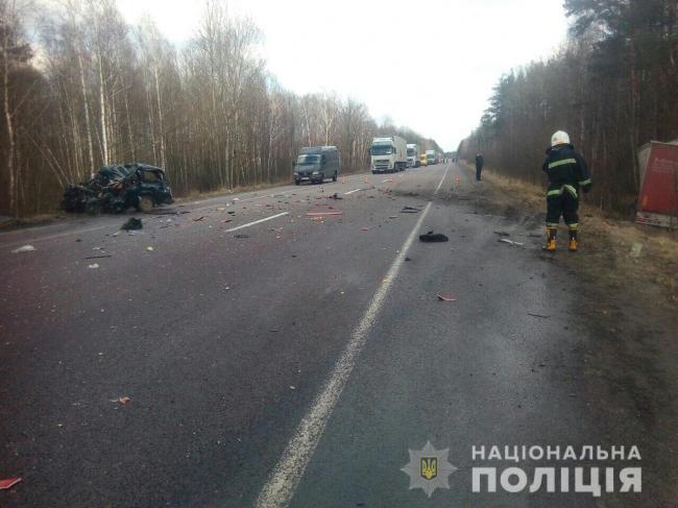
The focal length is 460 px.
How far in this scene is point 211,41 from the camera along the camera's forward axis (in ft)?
112

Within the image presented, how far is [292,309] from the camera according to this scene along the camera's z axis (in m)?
5.45

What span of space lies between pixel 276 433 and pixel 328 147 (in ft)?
114

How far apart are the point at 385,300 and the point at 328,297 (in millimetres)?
731

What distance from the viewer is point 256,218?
1363 cm

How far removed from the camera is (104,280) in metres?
6.79

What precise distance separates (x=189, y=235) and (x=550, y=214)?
25.5 feet

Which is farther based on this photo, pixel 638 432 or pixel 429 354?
pixel 429 354

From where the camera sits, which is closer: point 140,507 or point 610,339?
point 140,507

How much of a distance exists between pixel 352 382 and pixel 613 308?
3.82 meters

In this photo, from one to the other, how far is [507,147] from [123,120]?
3460 cm

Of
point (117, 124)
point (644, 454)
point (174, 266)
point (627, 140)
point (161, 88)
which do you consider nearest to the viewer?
point (644, 454)

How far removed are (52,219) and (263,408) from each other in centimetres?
1493

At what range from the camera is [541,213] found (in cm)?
1565

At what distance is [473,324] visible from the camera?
4957 mm

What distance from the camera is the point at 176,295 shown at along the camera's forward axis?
5965 millimetres

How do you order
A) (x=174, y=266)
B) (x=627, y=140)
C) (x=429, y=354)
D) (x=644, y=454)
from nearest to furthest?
(x=644, y=454)
(x=429, y=354)
(x=174, y=266)
(x=627, y=140)

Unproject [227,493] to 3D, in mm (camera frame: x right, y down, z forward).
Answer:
(-581, 1255, 2424)

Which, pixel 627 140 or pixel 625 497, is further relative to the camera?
pixel 627 140

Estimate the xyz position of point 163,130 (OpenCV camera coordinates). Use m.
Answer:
(-13.85, -9.70, 36.50)

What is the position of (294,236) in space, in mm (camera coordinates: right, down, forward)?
(-1006, -402, 10508)

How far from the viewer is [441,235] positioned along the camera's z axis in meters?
10.2

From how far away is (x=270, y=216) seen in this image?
46.0 feet
